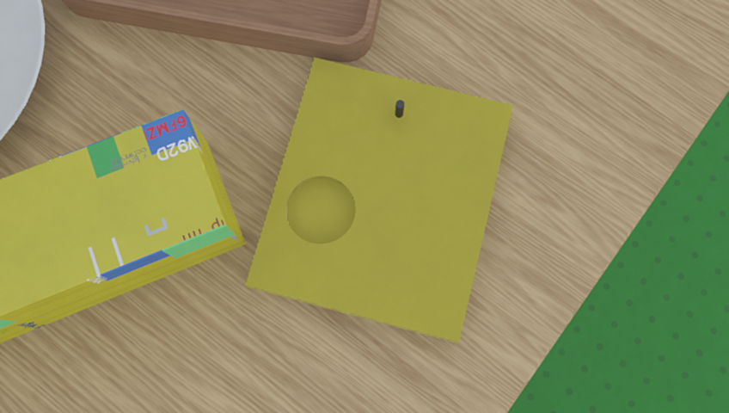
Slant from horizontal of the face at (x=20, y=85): 27 deg
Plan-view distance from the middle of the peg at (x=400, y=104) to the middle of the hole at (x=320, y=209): 3.5in
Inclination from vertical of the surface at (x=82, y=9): 0 deg
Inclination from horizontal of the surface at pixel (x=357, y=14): 0 deg
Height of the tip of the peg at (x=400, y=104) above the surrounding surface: 0.7in
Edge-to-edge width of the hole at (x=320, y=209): 1.9in
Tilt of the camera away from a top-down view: 13 deg
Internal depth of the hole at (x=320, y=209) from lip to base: 0.3in
